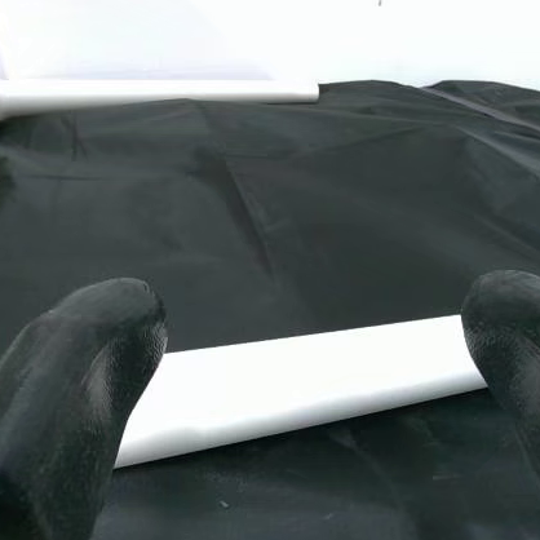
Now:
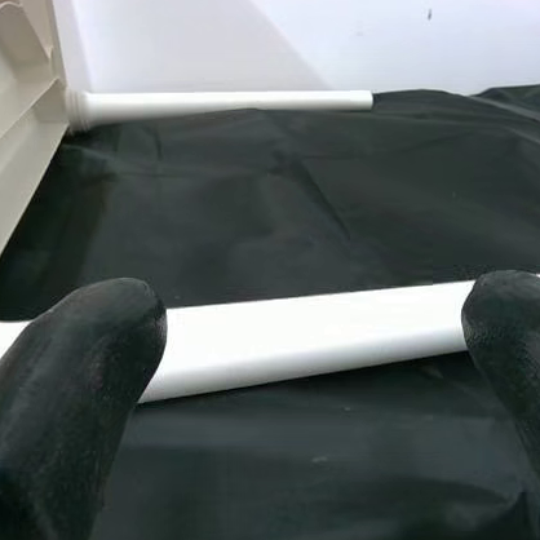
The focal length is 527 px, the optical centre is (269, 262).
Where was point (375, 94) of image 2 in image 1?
[321, 85]
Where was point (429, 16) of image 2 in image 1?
[378, 2]
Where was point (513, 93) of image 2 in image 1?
[466, 86]
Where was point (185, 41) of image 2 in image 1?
[112, 24]
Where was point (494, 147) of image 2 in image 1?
[440, 147]
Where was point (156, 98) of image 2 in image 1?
[78, 87]
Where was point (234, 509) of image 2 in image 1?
out of view
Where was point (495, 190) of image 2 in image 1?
[438, 198]
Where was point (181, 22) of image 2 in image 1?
[107, 2]
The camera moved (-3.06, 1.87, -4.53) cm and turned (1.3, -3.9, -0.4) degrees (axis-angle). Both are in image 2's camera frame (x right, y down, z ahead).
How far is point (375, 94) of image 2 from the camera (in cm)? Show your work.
In image 1: (321, 85)
Lens distortion: small
With the camera's turn undone = (321, 85) rotated by (-1.3, 3.9, 0.4) degrees = (358, 97)
Disparity in x = 358 - 375 = -17 px
Pixels from centre = 358 - 269 = 89 px
Depth = (focal length × move right - pixels from centre × move ahead) / disparity = (527 × (-3.06) - 89 × (-4.53)) / (-17) = (-1612.62 - (-403.17)) / (-17) = -1209.45 / (-17) = 71.1 cm
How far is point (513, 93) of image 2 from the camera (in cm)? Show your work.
In image 1: (466, 86)
Lens distortion: small
With the camera's turn undone = (466, 86) rotated by (-1.3, 3.9, 0.4) degrees = (508, 96)
Disparity in x = 508 - 513 = -5 px, too small to triangulate
Estimated depth ≈ 70.1 cm
